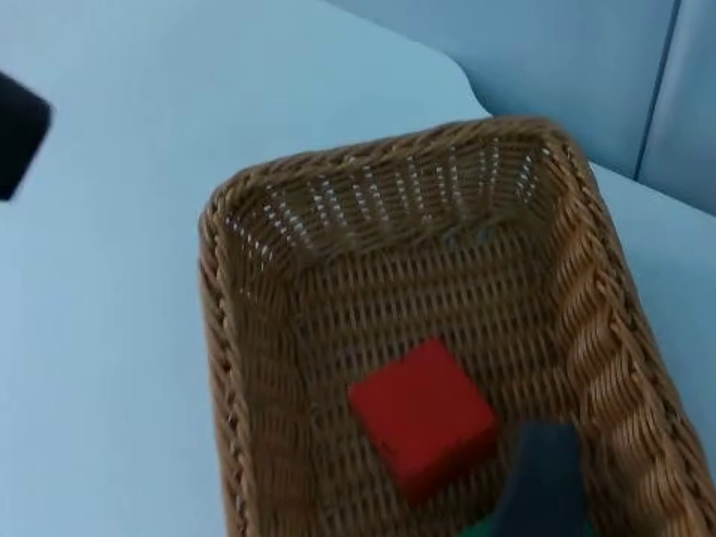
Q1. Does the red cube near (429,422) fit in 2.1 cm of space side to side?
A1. no

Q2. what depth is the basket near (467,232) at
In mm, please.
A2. 497 mm

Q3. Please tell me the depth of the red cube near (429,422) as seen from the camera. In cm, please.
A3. 39.3 cm

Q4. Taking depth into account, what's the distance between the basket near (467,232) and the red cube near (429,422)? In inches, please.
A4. 5.3 in

